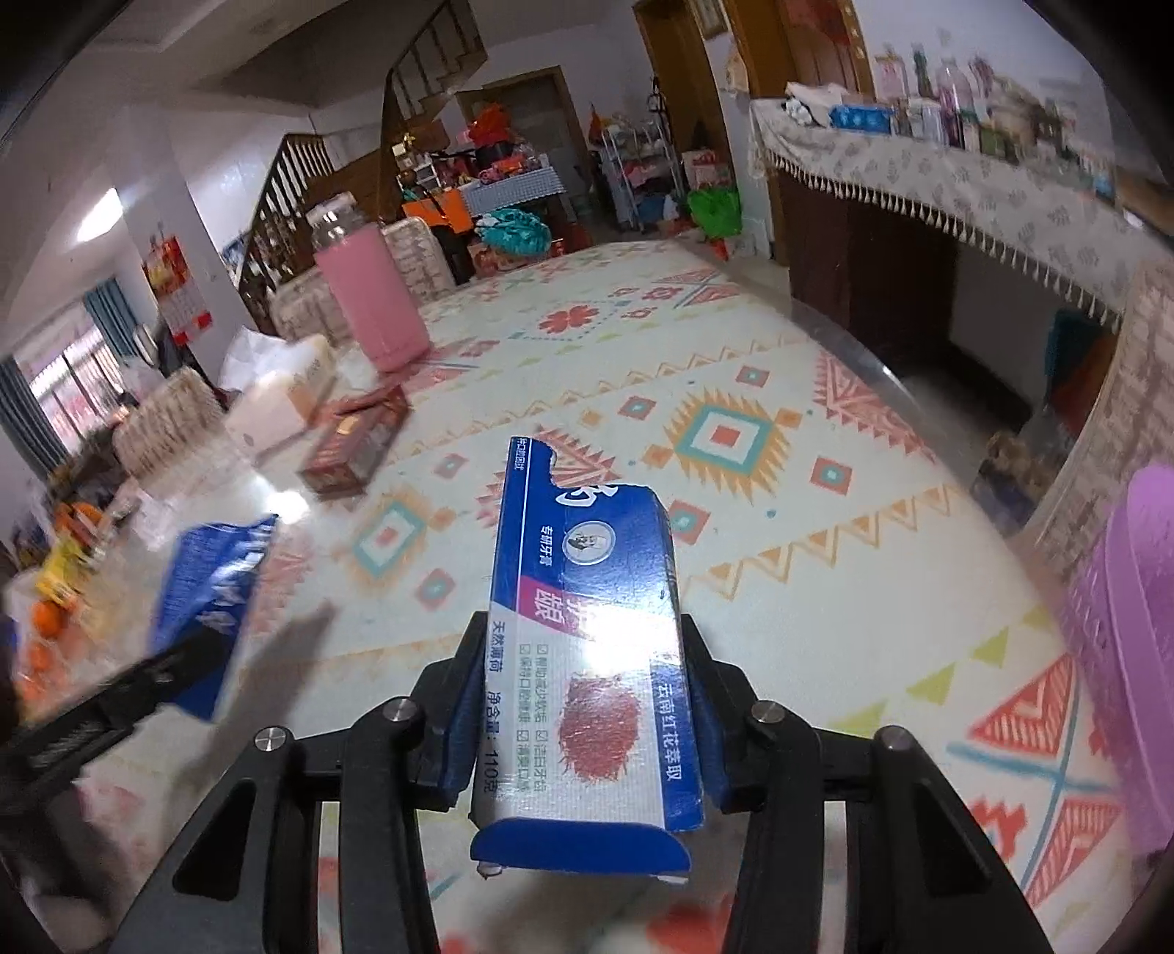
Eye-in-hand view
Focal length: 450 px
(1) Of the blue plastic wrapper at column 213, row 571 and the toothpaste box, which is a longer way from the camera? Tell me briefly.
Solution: Farther: the blue plastic wrapper
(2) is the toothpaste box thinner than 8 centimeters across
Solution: Yes
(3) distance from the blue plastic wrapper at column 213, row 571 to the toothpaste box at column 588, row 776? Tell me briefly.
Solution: Just about 18.6 centimeters.
